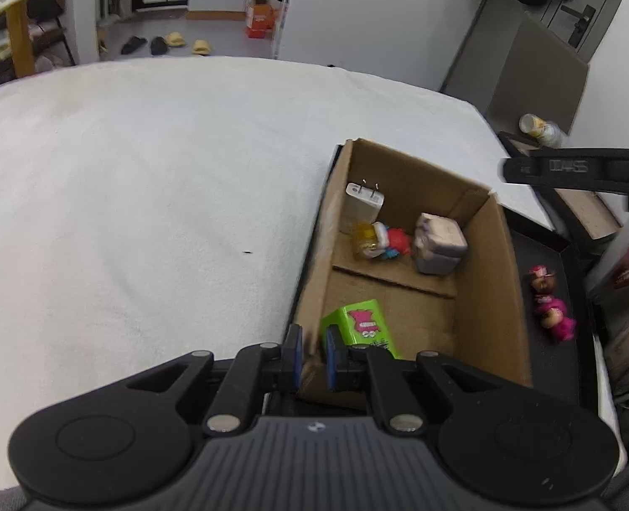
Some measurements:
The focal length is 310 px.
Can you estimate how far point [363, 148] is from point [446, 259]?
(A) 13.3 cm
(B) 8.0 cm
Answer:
(A) 13.3 cm
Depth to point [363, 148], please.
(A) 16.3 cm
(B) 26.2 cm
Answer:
(B) 26.2 cm
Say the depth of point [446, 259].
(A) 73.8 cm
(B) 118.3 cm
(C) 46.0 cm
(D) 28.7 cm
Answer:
(D) 28.7 cm
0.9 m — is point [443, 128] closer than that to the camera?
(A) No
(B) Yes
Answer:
(B) Yes
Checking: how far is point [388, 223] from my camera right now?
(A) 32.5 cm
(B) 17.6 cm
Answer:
(A) 32.5 cm
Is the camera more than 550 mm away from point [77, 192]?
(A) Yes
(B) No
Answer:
(B) No
